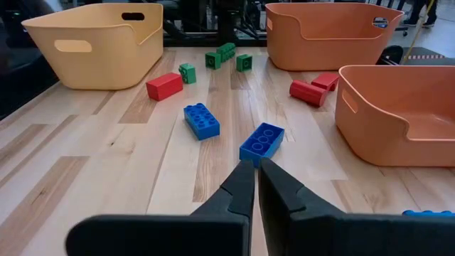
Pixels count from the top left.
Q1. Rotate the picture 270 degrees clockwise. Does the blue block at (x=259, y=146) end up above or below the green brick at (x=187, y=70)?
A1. Above.

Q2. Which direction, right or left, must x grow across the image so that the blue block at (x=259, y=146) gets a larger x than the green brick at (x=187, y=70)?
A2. Right.

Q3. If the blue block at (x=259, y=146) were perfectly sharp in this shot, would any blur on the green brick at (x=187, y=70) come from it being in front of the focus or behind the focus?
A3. Behind the focus.

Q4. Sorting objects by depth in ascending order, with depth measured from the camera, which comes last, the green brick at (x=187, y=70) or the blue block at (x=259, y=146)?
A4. The green brick.

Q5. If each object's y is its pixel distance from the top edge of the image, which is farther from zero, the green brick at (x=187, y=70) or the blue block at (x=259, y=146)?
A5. The blue block.

